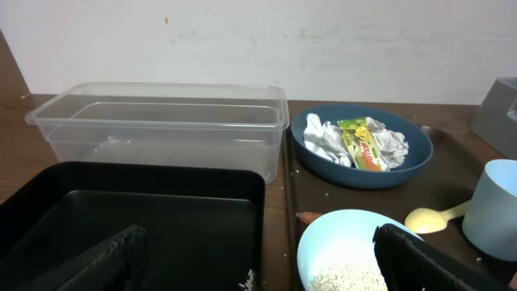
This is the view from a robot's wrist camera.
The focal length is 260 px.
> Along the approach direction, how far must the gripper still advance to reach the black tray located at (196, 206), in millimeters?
The approach-axis offset between the TCP and the black tray located at (196, 206) is 188 millimeters.
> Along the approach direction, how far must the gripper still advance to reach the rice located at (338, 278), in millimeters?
The approach-axis offset between the TCP and the rice located at (338, 278) is 92 millimeters.
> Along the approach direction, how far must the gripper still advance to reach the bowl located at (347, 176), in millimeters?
The approach-axis offset between the TCP and the bowl located at (347, 176) is 218 millimeters.
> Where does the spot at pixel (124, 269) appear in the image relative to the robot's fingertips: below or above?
In the image, the spot at pixel (124, 269) is below the robot's fingertips.
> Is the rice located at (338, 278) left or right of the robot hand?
The lateral correction needed for the rice located at (338, 278) is to the right.
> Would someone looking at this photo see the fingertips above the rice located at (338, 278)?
Yes.
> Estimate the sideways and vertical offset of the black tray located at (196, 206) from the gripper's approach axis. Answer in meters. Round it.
The sideways and vertical offset from the gripper's axis to the black tray located at (196, 206) is 0.08 meters to the left and 0.14 meters down.
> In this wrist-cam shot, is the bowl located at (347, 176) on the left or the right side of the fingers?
The lateral correction needed for the bowl located at (347, 176) is to the right.
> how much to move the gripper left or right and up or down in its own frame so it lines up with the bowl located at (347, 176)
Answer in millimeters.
Aligning the claw with the bowl located at (347, 176) in the gripper frame takes 114 millimeters to the right and 114 millimeters down.
